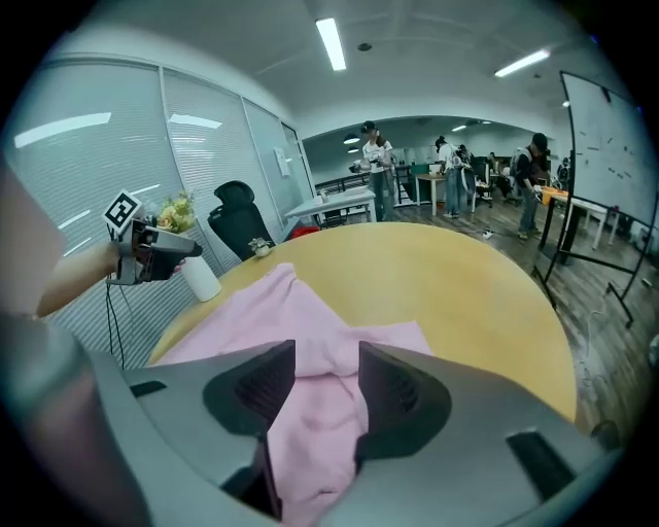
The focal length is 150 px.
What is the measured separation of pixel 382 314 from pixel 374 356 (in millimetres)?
164

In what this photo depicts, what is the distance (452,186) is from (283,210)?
112.70 inches

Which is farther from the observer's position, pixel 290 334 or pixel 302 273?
pixel 302 273

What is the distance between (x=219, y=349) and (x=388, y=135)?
4.841m

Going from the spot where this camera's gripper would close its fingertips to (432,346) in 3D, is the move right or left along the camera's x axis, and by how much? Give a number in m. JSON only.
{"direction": "right", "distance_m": 0.148}

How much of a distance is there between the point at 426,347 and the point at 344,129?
415.9 cm

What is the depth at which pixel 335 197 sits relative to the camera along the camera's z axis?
1.837 m

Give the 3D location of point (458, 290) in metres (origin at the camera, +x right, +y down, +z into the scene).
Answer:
(0.238, 0.043, 0.226)

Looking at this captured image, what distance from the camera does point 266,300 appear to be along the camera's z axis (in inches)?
13.77

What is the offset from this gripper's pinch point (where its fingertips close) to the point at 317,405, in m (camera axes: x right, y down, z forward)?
(-0.002, 0.101, 0.032)

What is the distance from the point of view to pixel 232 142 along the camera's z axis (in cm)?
113.5

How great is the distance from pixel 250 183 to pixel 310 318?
168.5cm

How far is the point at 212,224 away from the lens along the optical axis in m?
0.881

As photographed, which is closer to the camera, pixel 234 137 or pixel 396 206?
pixel 234 137

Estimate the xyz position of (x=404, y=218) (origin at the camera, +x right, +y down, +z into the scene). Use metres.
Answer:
(1.534, -0.943, 2.786)

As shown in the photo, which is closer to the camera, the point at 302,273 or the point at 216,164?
the point at 302,273

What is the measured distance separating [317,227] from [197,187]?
3.088 ft

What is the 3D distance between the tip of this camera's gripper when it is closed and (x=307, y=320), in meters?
0.170

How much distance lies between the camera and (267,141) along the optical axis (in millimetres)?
1738

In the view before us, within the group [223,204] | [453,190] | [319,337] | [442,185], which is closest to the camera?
[319,337]

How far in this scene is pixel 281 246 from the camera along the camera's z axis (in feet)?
2.395

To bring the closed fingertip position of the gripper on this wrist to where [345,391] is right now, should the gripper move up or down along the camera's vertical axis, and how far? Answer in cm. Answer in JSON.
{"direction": "down", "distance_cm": 8.9}

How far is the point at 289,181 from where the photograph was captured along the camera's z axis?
7.759 feet

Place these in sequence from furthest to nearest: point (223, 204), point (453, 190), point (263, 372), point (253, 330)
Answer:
1. point (453, 190)
2. point (223, 204)
3. point (253, 330)
4. point (263, 372)

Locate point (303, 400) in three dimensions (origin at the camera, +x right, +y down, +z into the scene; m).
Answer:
(-0.026, 0.156, 0.145)

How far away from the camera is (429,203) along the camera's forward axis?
317.2 cm

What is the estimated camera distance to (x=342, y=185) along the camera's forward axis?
3.606 metres
